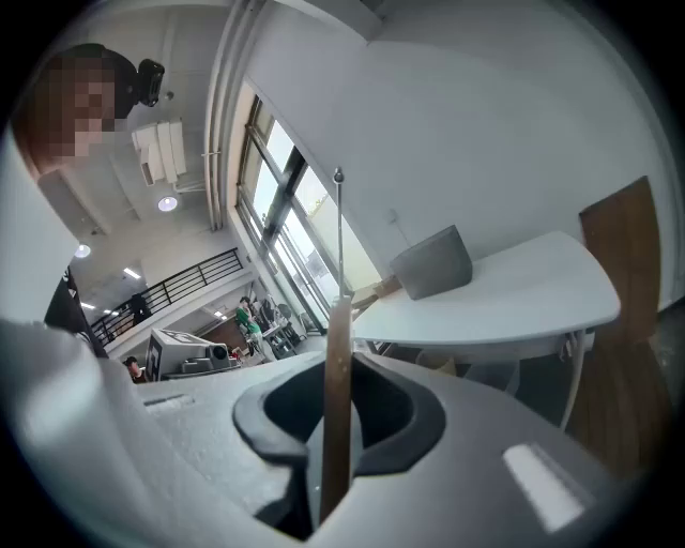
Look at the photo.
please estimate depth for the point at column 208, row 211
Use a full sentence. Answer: Looking through the camera, the point at column 208, row 211 is about 4116 millimetres away.
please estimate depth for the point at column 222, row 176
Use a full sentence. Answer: Looking through the camera, the point at column 222, row 176 is about 3250 millimetres away.
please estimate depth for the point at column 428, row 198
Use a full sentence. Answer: Looking through the camera, the point at column 428, row 198 is about 921 millimetres away.
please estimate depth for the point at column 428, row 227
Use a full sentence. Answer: Looking through the camera, the point at column 428, row 227 is about 1002 millimetres away.
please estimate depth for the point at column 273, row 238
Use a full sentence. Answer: Looking through the camera, the point at column 273, row 238 is about 3263 millimetres away.
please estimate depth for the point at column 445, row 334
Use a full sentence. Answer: Looking through the camera, the point at column 445, row 334 is about 443 millimetres away.
